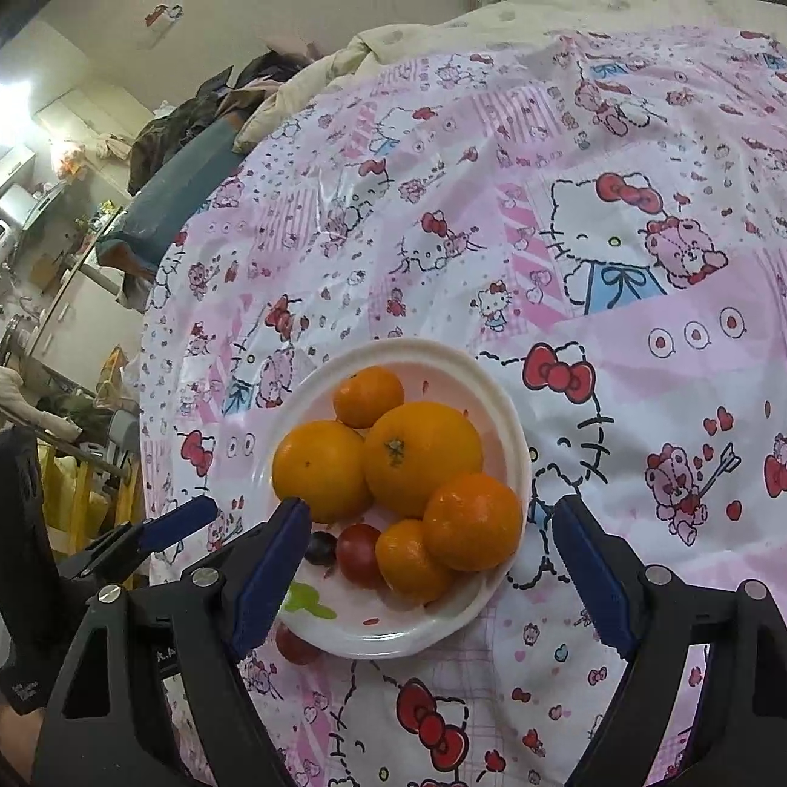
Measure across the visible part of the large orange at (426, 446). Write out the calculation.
Physical span ≈ 6.0 cm
Edge pixels: (371, 490), (464, 416)
Apparent span = sqrt((464 - 371)^2 + (490 - 416)^2) = 119 px
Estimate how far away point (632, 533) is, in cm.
15.1
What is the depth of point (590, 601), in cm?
7.9
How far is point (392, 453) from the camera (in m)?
0.17
